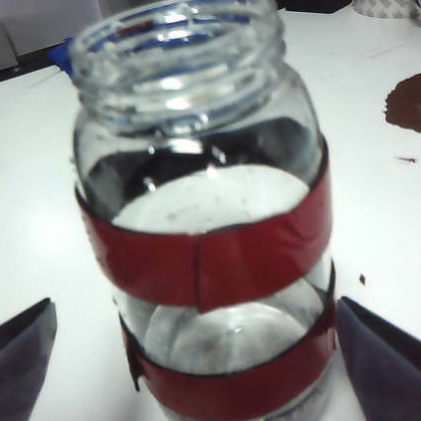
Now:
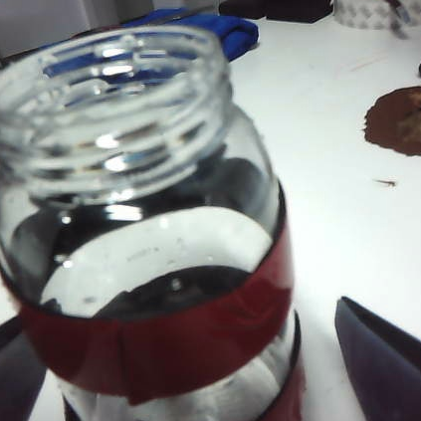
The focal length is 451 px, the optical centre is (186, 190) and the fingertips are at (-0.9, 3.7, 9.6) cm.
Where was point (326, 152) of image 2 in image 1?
[348, 133]
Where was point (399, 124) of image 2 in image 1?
[419, 107]
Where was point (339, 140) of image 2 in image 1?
[360, 122]
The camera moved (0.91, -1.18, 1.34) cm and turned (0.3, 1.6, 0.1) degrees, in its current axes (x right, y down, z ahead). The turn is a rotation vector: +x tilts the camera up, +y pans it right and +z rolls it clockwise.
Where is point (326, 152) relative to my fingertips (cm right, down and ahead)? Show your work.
In image 1: (348, 133)
Lens distortion: small
Without the rotation = (348, 133) rotated by (-0.3, -1.6, -0.1) degrees = (334, 136)
Shift in y = 136 − 152 = -16 px
Pixels from centre = 136 − 190 = -54 px
Depth = (focal length × move down − pixels from centre × move ahead) ÷ shift = (451 × (-1.18) − (-54) × 1.34) ÷ (-16) = (-532.18 − (-72.36)) ÷ (-16) = -459.82 ÷ (-16) = 28.7 cm
Right of the camera = (x − centre x) × depth ÷ focal length = (326 − 186) × 28.7 ÷ 451 = 8.9 cm
Down from the camera = (y − centre y) × depth ÷ focal length = (152 − 190) × 28.7 ÷ 451 = -2.4 cm
Offset = (right, down, depth) − fingertips = (8.9, -2.4, 28.7) − (-0.9, 3.7, 9.6) = (9.8, -6.1, 19.1) cm
Between the fingers? no
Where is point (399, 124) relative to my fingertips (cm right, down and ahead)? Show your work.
In image 1: (419, 107)
Lens distortion: small
Without the rotation = (419, 107) rotated by (-0.3, -1.6, -0.1) degrees = (403, 110)
Shift in y = 110 − 124 = -14 px
Pixels from centre = 110 − 190 = -80 px
Depth = (focal length × move down − pixels from centre × move ahead) ÷ shift = (451 × (-1.18) − (-80) × 1.34) ÷ (-14) = (-532.18 − (-107.2)) ÷ (-14) = -424.98 ÷ (-14) = 30.4 cm
Right of the camera ≈ 14.2 cm
Down from the camera ≈ -4.4 cm
Offset = (right, down, depth) − fingertips = (14.2, -4.4, 30.4) − (-0.9, 3.7, 9.6) = (15.1, -8.1, 20.8) cm
Between the fingers? no
